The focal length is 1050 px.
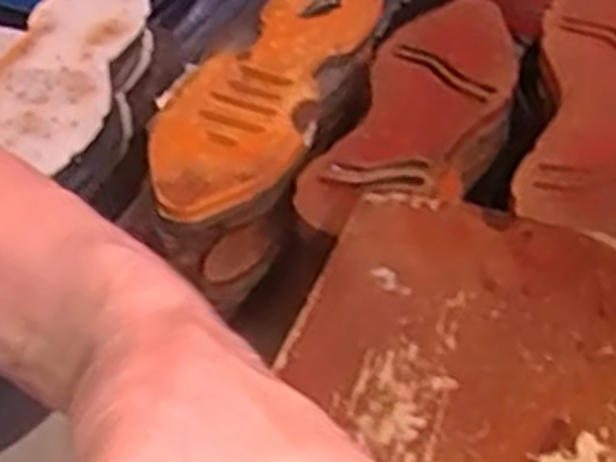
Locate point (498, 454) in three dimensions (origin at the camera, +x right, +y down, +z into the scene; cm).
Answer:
(7.9, 9.2, 43.9)

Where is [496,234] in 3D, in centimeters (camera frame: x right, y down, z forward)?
(9.5, 0.2, 52.9)

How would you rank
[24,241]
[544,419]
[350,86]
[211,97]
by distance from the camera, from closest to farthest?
[24,241] → [544,419] → [211,97] → [350,86]

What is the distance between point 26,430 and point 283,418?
468 mm

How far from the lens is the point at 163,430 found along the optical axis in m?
0.237

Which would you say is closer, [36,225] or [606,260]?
[36,225]

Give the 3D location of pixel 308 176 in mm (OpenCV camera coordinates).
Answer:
(0, -34, 653)

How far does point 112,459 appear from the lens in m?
0.228

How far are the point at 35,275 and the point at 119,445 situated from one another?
8.1cm

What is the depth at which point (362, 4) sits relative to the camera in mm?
811

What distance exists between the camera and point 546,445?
17.43 inches

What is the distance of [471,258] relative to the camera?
0.513 m

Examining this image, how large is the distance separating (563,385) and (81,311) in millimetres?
255

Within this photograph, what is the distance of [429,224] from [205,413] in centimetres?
30.6

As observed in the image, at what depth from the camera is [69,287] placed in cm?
28.9

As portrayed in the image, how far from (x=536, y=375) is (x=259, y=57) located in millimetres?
379

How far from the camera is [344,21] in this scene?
0.792m

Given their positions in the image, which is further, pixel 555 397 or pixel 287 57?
pixel 287 57

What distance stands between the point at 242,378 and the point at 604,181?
43.6 centimetres

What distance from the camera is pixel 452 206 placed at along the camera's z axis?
1.781 feet

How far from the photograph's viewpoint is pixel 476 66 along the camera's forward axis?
74.1 centimetres

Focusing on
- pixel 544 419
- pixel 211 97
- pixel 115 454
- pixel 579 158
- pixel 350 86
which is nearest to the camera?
pixel 115 454
